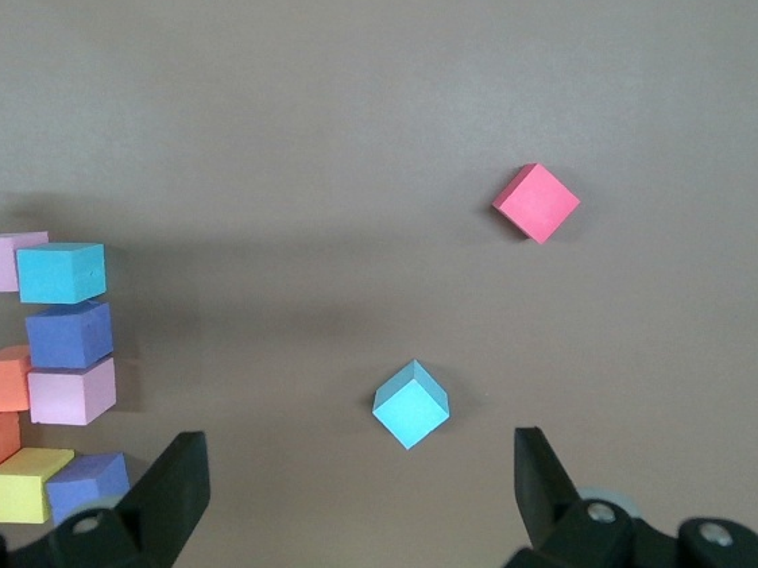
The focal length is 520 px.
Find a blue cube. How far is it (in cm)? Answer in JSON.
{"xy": [410, 405], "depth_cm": 56.4}
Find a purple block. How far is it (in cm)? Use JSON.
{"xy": [68, 335], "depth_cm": 56.3}
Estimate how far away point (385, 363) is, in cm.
61.8
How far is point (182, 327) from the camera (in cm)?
62.2
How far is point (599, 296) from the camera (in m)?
0.598
